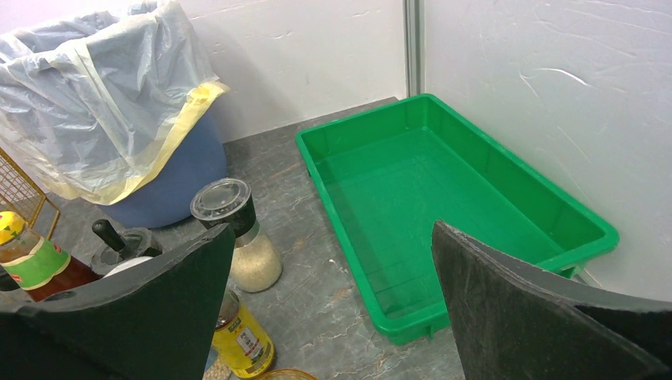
**Question:** If an outpainting tool extended the scene outward past the white-lidded jar, away from the small bottle at (47, 272), which border would grow, right or left?
**Answer:** right

**Question:** Judged from the camera's view, is the sentence 'the small bottle at (47, 272) is not on the gripper's left' false or true?
**Answer:** false

**Question:** In OpenGL-style texture coordinates with v = 0 at the bottom of the image, which has the greater v, the small bottle at (47, 272) or the white-lidded jar?
**Answer:** the white-lidded jar

